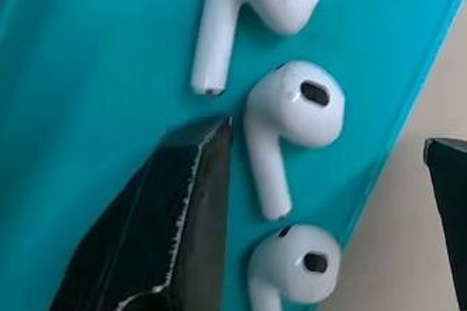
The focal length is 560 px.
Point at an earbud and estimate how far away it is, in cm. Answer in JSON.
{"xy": [296, 263], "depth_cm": 9.9}
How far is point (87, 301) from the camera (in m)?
0.059
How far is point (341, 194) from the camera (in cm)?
10.8
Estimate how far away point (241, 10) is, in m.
0.096
